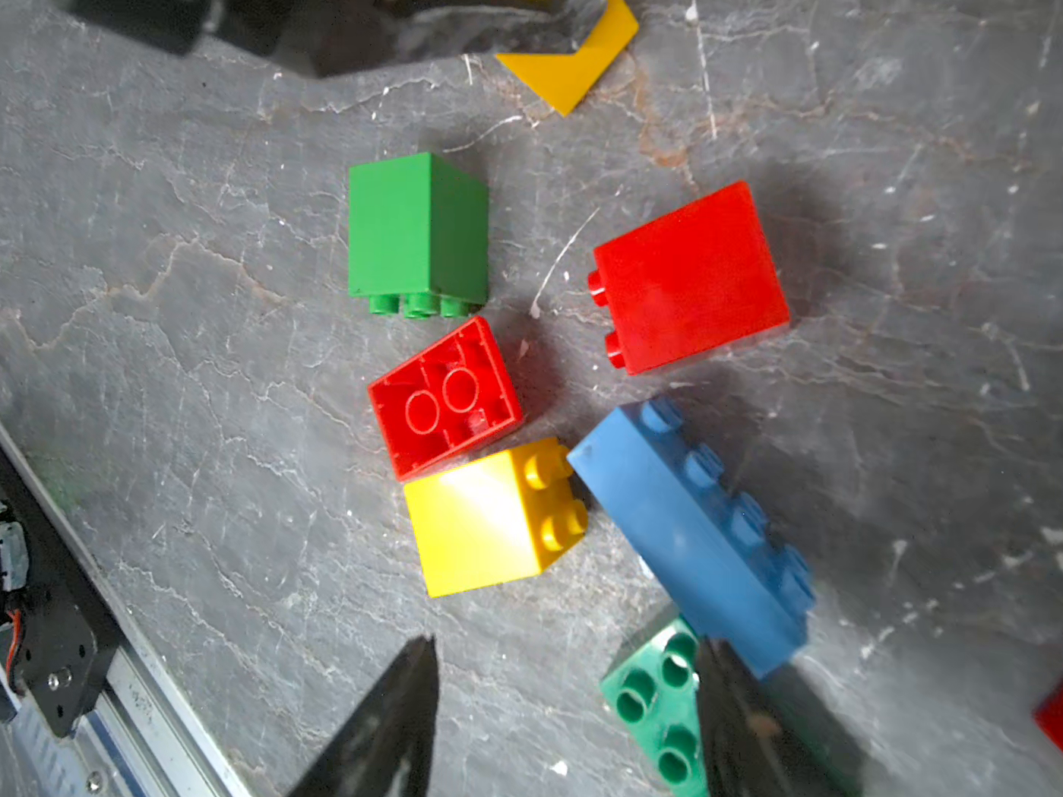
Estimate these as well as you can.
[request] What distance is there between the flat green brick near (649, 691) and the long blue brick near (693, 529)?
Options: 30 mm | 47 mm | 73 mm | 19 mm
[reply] 47 mm
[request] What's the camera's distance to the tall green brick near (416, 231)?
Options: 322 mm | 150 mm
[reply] 150 mm
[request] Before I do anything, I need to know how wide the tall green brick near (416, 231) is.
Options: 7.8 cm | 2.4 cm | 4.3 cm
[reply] 4.3 cm
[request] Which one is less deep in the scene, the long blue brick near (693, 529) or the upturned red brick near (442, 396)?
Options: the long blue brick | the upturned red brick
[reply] the long blue brick
